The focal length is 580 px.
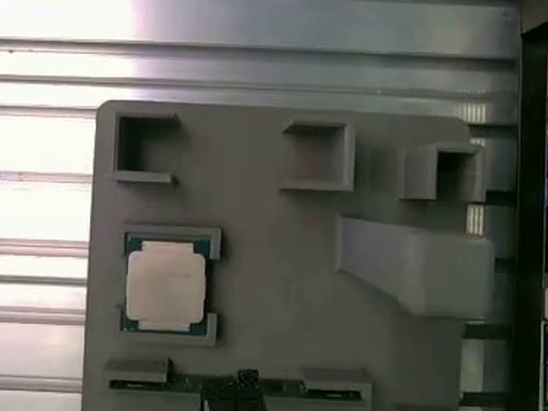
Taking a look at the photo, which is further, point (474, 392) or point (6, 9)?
point (474, 392)

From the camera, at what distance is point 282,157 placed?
33.8 cm

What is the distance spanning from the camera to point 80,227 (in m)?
0.331

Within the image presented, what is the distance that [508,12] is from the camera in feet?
1.183

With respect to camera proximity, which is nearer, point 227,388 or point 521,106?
point 227,388

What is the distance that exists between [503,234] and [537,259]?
0.079 feet

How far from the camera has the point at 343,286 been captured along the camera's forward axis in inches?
13.59

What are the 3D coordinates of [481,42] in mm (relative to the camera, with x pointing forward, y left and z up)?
(359, -124, 98)

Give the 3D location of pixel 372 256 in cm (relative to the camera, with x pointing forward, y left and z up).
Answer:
(27.9, -4.5, -2.3)

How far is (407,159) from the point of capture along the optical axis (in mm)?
340

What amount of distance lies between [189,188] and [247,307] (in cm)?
7.7

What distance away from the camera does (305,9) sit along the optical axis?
1.132 feet

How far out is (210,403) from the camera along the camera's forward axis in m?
0.146

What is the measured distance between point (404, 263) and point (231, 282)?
0.143 m

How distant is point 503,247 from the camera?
0.364 meters

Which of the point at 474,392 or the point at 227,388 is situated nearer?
the point at 227,388

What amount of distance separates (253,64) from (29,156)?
0.473ft

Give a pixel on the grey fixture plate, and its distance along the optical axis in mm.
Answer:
[288,243], 340 mm

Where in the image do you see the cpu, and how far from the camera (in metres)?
(169, 286), 0.317 metres
